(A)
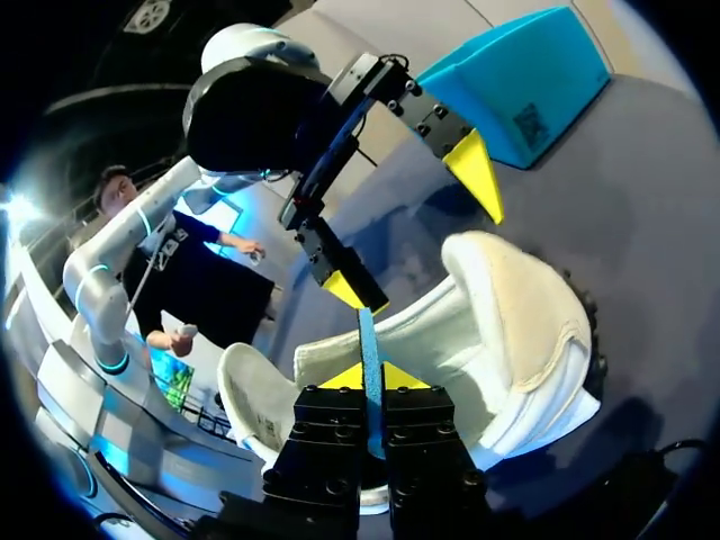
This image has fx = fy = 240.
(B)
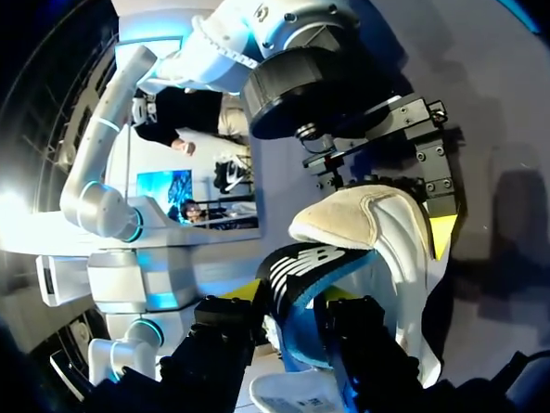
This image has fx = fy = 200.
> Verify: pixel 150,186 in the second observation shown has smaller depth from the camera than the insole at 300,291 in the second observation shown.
No.
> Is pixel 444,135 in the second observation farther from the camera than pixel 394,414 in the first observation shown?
Yes.
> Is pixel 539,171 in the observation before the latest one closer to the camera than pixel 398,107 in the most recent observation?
No.
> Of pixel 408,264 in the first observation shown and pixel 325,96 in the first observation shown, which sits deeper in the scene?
Pixel 408,264 in the first observation shown.
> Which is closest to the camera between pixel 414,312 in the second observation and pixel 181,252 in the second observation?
Pixel 414,312 in the second observation.
